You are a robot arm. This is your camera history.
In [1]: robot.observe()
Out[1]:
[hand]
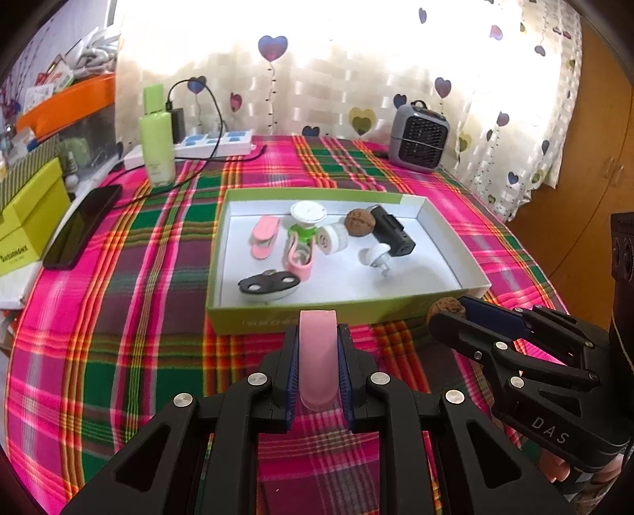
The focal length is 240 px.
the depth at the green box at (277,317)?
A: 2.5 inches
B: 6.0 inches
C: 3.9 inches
B
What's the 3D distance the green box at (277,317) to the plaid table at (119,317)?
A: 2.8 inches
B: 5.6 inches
B
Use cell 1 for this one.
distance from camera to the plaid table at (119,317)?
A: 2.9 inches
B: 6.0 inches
B
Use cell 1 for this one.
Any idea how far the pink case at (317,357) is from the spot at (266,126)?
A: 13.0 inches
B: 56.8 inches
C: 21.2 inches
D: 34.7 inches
C
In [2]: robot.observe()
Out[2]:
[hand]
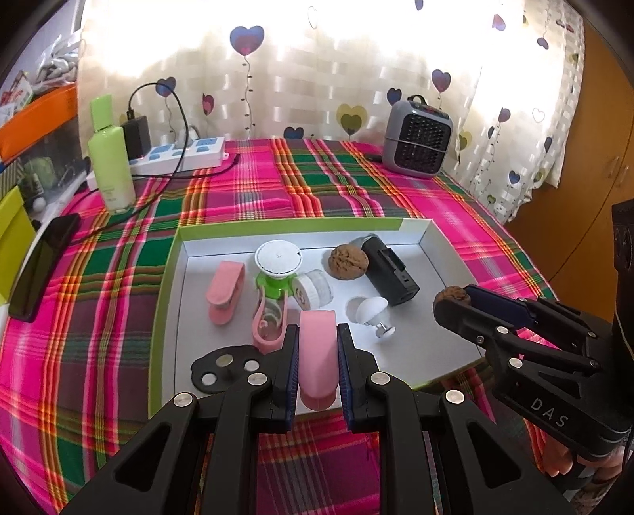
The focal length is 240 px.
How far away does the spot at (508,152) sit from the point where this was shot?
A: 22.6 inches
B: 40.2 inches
A
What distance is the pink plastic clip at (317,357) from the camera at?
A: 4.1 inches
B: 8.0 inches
A
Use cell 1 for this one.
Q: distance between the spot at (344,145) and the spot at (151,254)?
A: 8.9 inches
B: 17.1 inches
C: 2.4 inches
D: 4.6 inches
B
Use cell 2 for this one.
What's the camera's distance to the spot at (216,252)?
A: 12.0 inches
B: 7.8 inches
B
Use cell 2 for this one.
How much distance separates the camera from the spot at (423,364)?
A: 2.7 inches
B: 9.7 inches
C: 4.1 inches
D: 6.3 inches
D
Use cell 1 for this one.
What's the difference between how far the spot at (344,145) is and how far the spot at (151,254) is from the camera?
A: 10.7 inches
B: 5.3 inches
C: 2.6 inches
A
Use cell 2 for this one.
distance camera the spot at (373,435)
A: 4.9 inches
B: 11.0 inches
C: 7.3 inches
A
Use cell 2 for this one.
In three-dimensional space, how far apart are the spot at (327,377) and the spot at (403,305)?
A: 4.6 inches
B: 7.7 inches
A
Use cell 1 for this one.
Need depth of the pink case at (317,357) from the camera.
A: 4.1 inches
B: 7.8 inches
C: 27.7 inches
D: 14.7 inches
A
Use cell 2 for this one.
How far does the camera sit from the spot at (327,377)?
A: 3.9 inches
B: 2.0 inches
A
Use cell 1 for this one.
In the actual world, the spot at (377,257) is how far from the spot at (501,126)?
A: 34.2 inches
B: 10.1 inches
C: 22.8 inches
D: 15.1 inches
A
